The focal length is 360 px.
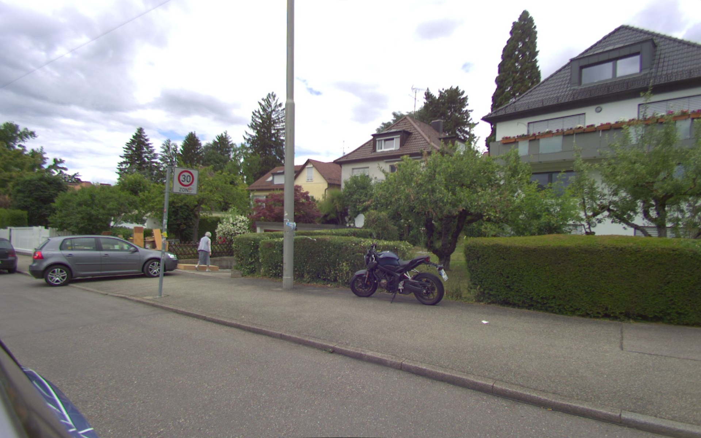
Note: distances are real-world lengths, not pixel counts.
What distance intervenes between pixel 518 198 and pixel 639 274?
3263 mm

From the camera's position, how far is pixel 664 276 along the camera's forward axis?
526 cm

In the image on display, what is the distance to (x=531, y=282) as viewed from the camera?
6.34 meters

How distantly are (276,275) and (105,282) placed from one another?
16.7 feet

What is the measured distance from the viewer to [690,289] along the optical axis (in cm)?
513

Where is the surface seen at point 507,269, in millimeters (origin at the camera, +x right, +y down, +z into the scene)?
(2953, 913, 6631)

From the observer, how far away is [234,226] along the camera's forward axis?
60.8ft

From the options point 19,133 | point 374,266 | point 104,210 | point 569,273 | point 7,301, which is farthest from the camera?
point 19,133

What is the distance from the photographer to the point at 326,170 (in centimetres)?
4447

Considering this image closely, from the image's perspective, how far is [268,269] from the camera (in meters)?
11.1

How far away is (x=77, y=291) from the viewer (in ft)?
31.5

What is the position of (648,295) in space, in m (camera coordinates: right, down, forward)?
(4.48, 1.11, 5.37)

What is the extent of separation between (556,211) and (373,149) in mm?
24617

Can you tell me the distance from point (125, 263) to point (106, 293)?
307 centimetres

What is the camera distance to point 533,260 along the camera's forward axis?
629cm

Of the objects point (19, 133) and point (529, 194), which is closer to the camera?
point (529, 194)

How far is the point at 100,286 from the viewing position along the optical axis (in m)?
10.00

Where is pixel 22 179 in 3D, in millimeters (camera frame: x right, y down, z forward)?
(-30041, -3469, 33877)

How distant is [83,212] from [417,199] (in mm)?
16753

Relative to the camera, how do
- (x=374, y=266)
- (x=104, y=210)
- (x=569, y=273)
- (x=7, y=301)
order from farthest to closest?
1. (x=104, y=210)
2. (x=7, y=301)
3. (x=374, y=266)
4. (x=569, y=273)

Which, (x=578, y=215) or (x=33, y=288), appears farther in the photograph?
(x=33, y=288)

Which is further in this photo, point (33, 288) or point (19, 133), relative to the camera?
point (19, 133)

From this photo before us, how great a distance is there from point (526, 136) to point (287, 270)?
1553cm
